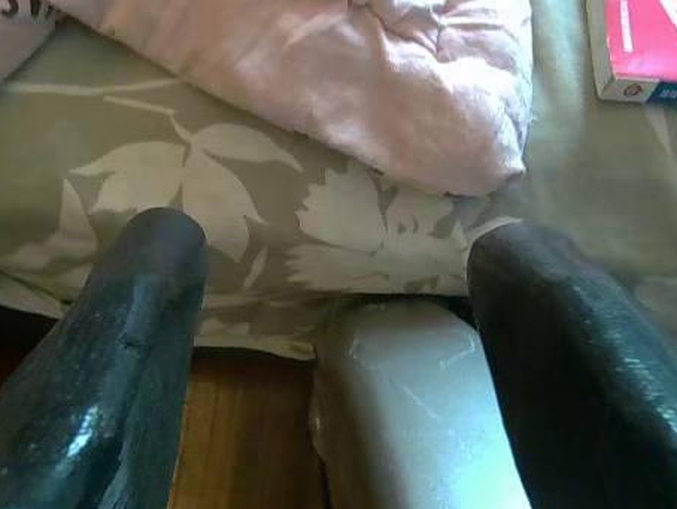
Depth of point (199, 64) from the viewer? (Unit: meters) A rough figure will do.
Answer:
Estimated at 0.21 m.
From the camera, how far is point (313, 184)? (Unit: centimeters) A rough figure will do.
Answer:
Estimated at 23 cm.
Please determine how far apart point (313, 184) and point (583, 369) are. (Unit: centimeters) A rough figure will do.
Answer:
Around 17 cm, point to point.
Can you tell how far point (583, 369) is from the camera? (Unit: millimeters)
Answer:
Point (583, 369) sits about 68 mm away.
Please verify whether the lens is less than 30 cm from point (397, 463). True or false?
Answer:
True
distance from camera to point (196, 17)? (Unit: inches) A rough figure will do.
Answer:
Looks like 8 in.
